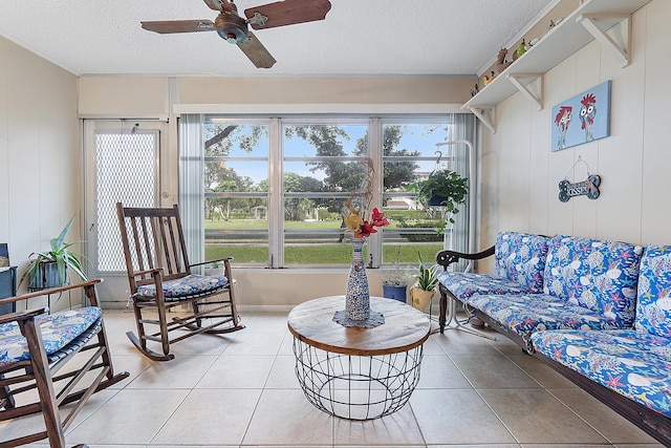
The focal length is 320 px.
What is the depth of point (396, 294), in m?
3.381
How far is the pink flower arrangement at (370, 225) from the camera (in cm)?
192.4
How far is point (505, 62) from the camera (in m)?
2.691
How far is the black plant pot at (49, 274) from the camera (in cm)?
288.7
